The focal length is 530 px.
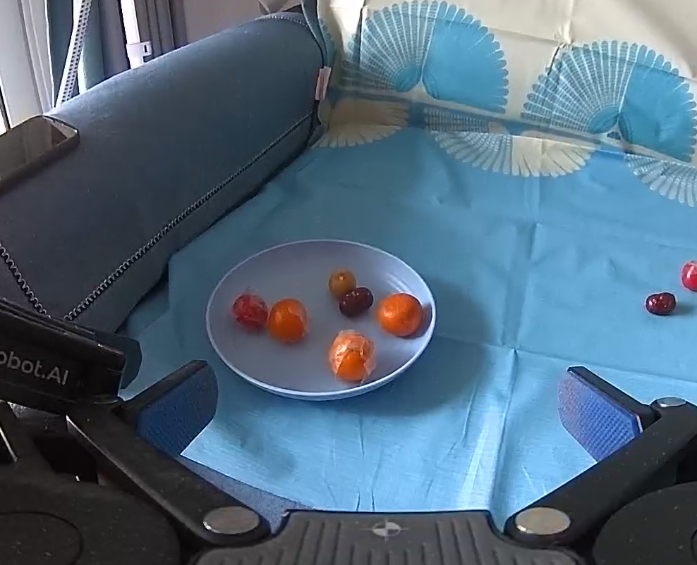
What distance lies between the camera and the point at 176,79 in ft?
1.854

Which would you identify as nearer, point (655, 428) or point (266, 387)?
point (655, 428)

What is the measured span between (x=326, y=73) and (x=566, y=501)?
803 mm

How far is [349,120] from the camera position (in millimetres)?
820

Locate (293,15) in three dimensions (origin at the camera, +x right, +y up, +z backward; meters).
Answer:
(-0.101, 0.452, -0.814)

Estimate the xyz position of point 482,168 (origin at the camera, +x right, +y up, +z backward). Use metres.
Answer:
(0.182, 0.156, -0.697)

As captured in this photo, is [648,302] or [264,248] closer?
[648,302]

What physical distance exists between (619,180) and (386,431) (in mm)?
509

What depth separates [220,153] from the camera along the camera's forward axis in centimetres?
59.4

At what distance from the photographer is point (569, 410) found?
12.1 centimetres

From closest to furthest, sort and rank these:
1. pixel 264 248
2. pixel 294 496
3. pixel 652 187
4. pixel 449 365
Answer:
pixel 294 496 → pixel 449 365 → pixel 264 248 → pixel 652 187

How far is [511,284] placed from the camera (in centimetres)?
51.3

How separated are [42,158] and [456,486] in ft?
1.397

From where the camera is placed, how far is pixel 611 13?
24.09 inches

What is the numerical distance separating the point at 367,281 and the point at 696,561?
1.522ft

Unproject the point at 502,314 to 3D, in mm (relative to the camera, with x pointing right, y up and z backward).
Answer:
(144, -31, -482)

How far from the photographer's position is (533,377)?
0.416 m

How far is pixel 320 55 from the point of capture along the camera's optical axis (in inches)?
30.73

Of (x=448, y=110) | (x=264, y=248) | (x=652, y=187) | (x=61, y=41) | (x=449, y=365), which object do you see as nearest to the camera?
(x=449, y=365)

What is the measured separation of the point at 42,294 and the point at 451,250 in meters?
0.406

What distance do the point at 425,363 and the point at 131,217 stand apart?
11.92 inches

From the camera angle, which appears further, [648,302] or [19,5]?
[19,5]

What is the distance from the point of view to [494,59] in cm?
70.6
